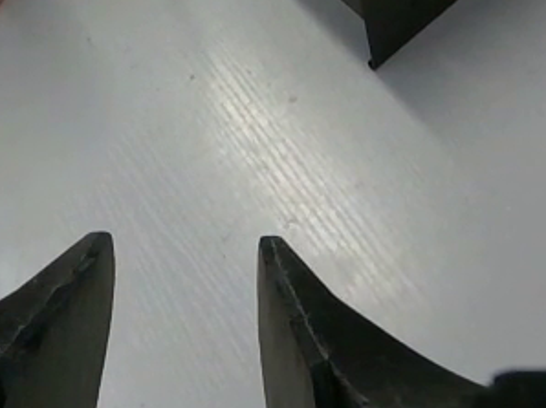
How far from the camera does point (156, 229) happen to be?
1.323ft

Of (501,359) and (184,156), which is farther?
(184,156)

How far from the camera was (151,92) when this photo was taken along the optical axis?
426 mm

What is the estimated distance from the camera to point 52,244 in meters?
0.415

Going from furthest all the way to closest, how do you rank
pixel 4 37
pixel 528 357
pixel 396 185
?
pixel 4 37
pixel 396 185
pixel 528 357

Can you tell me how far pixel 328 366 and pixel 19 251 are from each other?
37.1cm

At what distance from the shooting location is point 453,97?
0.386 m

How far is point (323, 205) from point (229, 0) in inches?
5.57

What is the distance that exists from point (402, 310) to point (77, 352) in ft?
0.880

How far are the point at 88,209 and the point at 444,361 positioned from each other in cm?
21.1

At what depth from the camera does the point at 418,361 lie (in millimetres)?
88

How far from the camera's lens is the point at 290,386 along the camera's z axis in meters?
0.093

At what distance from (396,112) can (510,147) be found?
0.196 feet

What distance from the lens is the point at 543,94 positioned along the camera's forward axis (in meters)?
0.377

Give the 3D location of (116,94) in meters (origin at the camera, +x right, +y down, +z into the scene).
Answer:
(-0.096, -0.067, 0.431)

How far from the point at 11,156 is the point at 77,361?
0.351 metres

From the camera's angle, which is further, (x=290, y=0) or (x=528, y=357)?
(x=290, y=0)

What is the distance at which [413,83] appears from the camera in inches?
15.45

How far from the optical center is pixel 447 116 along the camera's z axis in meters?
0.384

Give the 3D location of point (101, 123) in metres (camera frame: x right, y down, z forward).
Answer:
(-0.104, -0.049, 0.428)

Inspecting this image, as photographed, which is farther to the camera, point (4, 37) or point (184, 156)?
point (4, 37)

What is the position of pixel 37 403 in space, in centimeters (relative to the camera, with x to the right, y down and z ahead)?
(-3.0, 2.5, 9.0)

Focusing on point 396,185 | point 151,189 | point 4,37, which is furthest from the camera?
point 4,37
